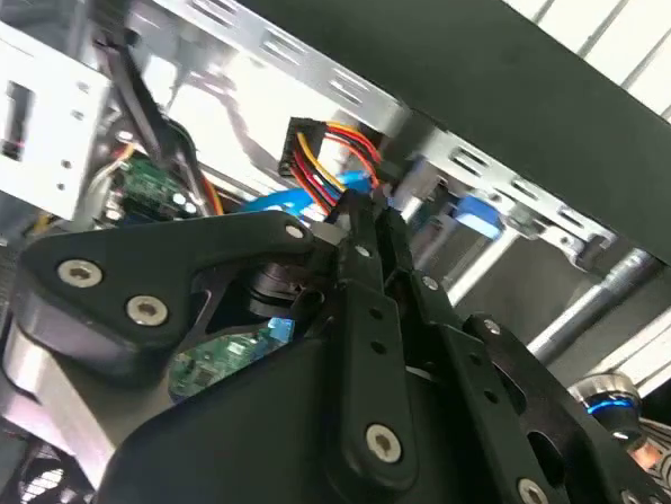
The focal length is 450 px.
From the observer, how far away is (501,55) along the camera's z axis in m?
0.125

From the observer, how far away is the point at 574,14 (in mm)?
274

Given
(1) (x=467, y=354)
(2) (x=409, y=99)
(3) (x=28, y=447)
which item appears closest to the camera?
(1) (x=467, y=354)

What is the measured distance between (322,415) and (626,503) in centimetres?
5.7

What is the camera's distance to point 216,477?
0.186 ft

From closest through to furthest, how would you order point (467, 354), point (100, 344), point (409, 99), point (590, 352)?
1. point (100, 344)
2. point (467, 354)
3. point (409, 99)
4. point (590, 352)

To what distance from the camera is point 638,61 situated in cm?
29.0

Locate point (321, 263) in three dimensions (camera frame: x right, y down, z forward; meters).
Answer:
(-0.004, 0.003, 0.114)

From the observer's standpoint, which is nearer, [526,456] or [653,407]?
[526,456]

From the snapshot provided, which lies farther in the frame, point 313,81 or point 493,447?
point 313,81

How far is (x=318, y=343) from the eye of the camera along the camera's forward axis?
0.282 feet

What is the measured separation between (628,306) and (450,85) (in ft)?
0.375

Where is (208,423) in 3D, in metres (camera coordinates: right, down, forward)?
(-0.018, 0.024, 0.063)

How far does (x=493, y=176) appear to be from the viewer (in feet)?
0.492

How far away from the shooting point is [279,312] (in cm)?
11.1

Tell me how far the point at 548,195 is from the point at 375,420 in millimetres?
118

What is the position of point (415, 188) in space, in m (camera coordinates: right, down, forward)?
(0.033, -0.026, 0.183)

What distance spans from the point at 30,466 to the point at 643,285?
41.3 cm

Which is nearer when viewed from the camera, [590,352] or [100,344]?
[100,344]

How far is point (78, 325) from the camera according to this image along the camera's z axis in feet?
0.210

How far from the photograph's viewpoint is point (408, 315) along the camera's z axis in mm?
119

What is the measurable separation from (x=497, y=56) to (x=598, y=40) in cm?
21.7
